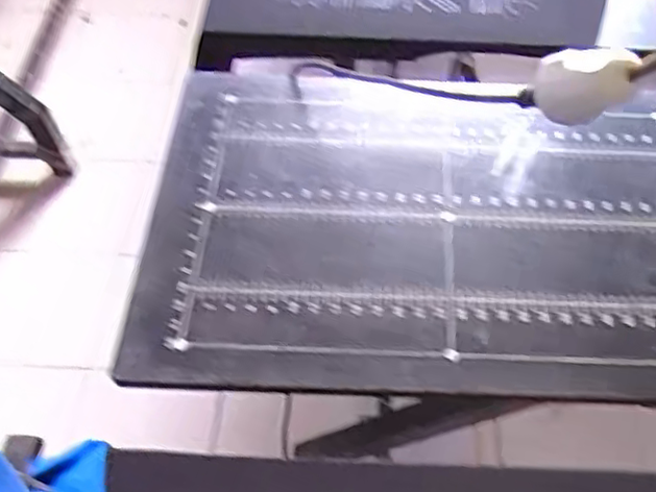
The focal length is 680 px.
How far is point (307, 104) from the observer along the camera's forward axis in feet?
2.75

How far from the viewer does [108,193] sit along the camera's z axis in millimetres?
2014

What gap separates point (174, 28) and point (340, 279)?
84.61 inches

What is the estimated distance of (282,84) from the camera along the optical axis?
0.88 meters

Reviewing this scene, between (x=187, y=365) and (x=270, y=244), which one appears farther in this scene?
(x=270, y=244)

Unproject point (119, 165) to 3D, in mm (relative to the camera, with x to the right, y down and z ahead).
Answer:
(-608, -235, 2050)

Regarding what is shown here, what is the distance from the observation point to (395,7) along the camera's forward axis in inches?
37.95

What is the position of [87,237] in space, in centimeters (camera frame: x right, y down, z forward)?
(-67.4, -2.3, 196.3)

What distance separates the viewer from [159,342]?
2.098 feet

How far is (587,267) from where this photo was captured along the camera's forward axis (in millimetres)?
676

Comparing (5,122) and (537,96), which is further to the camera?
(5,122)

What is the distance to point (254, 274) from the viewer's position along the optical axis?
2.238ft

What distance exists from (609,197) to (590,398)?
23.7cm

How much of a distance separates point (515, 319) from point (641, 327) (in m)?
0.12

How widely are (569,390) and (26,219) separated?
67.49 inches

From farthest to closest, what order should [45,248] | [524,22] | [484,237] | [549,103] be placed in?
[45,248], [524,22], [484,237], [549,103]

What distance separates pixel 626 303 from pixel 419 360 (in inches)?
8.49

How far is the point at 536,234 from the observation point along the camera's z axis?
2.280 ft

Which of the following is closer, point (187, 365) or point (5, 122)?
point (187, 365)

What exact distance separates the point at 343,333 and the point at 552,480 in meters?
0.23

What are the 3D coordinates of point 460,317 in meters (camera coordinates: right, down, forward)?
(0.128, 0.069, 0.642)

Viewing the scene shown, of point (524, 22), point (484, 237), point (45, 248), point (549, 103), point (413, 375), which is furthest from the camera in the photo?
point (45, 248)

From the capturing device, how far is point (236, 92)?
2.817 feet
